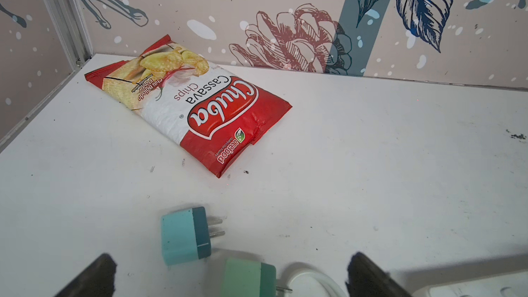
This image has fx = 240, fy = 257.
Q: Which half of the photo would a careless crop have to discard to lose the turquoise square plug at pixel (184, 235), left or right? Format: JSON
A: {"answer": "left"}
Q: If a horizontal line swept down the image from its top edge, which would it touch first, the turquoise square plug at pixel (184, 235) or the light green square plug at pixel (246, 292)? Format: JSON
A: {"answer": "the turquoise square plug"}
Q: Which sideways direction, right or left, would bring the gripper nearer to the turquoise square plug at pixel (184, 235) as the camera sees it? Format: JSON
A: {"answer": "left"}
